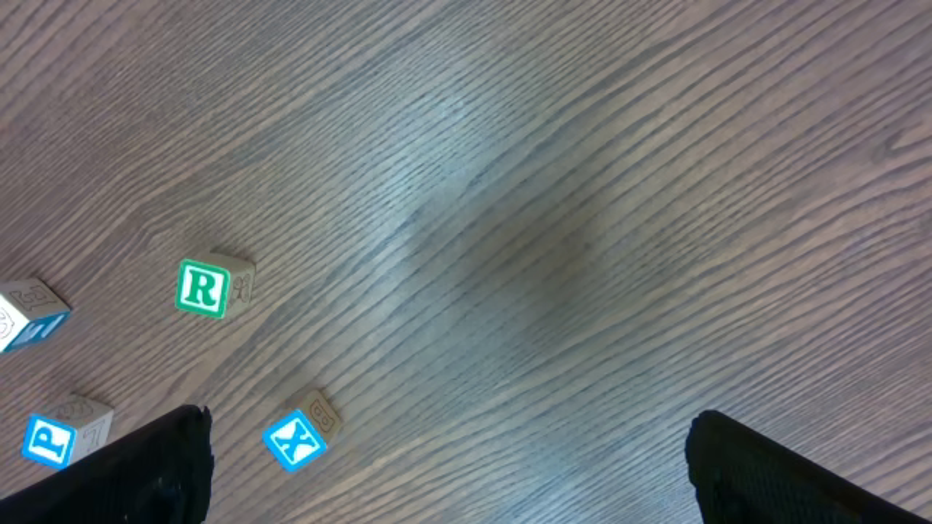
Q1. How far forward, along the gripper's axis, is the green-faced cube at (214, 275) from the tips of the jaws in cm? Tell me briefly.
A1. Something like 16.6 cm.

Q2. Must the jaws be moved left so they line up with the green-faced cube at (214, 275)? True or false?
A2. True

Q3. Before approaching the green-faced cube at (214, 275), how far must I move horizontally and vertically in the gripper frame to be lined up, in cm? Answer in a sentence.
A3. It's 14.1 cm to the left and 4.8 cm down.

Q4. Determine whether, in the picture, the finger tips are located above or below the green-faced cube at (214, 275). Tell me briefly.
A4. In the picture, the finger tips are below the green-faced cube at (214, 275).

